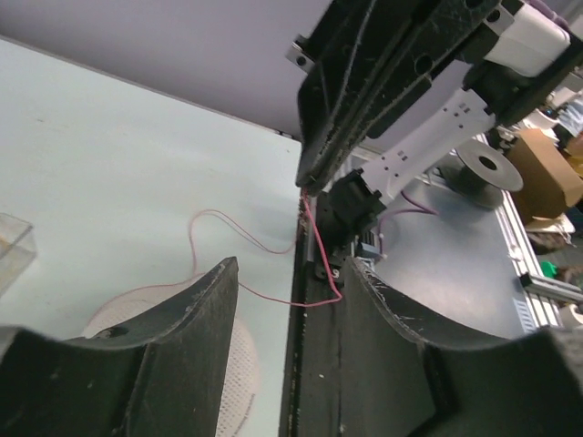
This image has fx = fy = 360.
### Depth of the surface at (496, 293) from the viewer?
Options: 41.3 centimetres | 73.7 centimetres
73.7 centimetres

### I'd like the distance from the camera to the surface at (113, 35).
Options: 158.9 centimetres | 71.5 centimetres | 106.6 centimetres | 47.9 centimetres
71.5 centimetres

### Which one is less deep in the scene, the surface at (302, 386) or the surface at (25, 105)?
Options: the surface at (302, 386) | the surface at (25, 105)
the surface at (302, 386)

